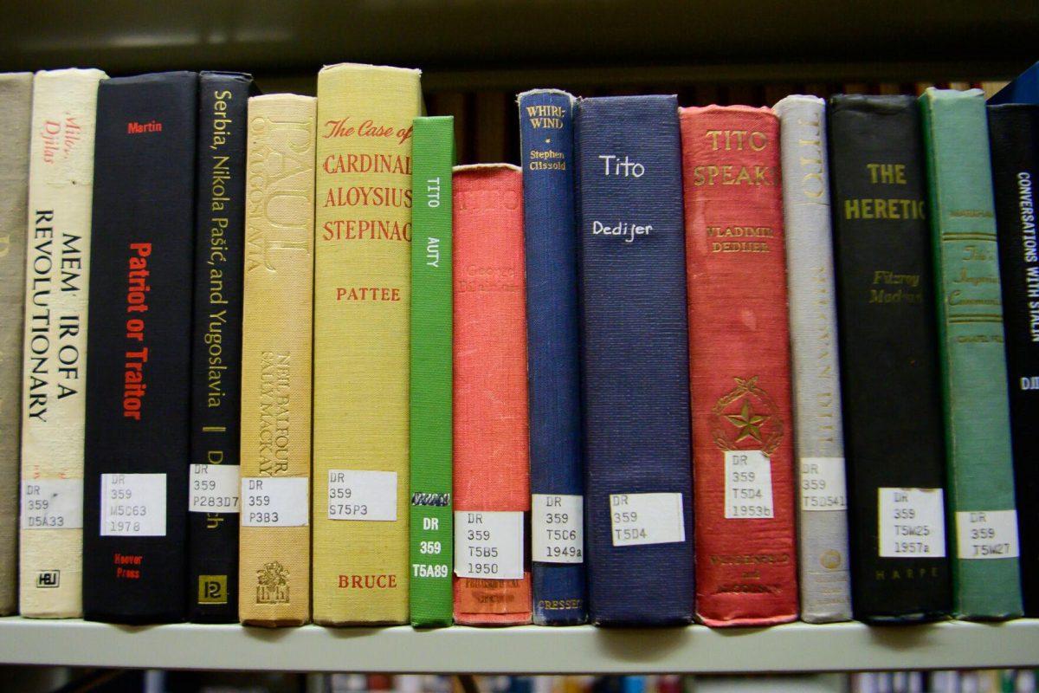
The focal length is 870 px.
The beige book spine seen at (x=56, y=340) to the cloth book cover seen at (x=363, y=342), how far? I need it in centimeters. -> Close to 13.6 cm.
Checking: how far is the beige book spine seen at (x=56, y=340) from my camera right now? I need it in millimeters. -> It's roughly 381 mm from the lens.
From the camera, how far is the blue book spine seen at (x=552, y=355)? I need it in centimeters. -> The camera is 37.2 cm from the blue book spine seen at (x=552, y=355).
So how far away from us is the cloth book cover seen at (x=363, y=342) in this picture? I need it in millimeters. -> About 373 mm.
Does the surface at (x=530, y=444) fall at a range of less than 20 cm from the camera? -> No
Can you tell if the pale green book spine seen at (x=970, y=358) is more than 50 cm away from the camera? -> No
